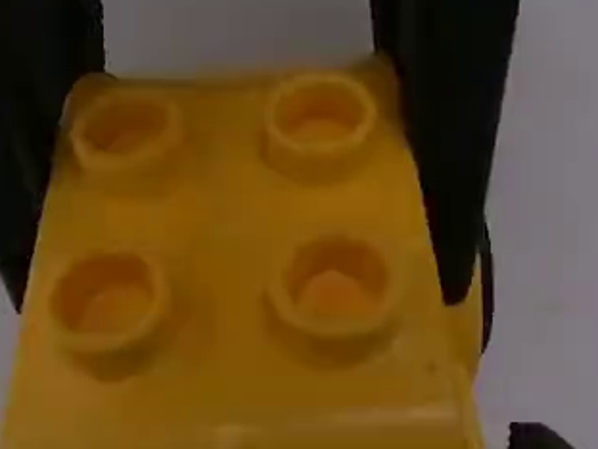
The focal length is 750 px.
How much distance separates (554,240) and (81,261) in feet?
0.298

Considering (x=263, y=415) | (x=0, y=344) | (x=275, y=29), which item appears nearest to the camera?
(x=263, y=415)

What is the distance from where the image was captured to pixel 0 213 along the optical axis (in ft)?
0.247

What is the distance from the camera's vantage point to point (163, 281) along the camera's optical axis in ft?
0.199

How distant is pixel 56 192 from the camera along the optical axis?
0.229ft

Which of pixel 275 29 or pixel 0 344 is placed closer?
pixel 0 344

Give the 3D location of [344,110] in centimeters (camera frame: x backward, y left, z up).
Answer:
(-7.3, -0.4, 1.1)

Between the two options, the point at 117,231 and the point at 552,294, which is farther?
the point at 552,294

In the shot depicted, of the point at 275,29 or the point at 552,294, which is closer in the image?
the point at 552,294

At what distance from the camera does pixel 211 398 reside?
0.056 metres

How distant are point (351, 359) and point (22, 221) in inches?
1.53

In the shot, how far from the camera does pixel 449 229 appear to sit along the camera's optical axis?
0.251ft

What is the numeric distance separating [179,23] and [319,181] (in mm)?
99

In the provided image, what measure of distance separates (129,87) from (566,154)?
0.301 feet

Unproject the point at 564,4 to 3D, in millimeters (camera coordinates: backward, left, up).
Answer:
(-159, -56, 47)

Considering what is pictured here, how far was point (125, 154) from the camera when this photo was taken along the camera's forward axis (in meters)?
0.071

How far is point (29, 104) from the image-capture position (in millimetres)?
70

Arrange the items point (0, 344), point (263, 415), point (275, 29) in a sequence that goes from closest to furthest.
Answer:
point (263, 415) < point (0, 344) < point (275, 29)

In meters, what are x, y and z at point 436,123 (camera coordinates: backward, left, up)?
(-0.068, -0.012, 0.009)

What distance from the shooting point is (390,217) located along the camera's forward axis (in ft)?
0.221

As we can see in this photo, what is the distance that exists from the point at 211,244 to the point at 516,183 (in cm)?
8.5

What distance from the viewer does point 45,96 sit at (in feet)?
0.235

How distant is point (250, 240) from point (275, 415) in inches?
0.65
